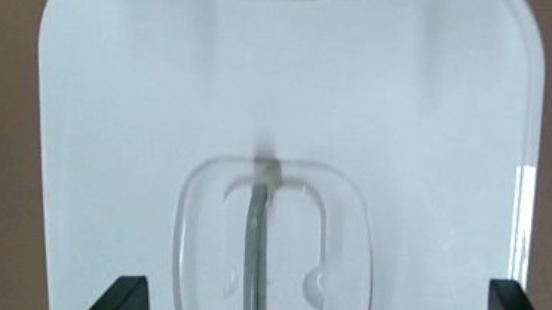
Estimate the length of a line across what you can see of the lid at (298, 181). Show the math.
Physical size ≈ 23.5 cm
Opposite edges: (43, 181), (533, 181)
Size in the image = 533 − 43 = 490 px
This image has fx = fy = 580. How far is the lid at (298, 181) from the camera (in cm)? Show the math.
Distance from the camera = focal length × physical size ÷ size in the image = 580 × 23.5 ÷ 490 = 27.8 cm
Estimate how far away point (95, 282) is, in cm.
29.1
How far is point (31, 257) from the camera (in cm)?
45.2
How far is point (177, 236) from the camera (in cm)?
28.2
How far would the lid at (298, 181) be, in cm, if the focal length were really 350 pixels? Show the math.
Distance from the camera = focal length × physical size ÷ size in the image = 350 × 23.5 ÷ 490 = 16.8 cm
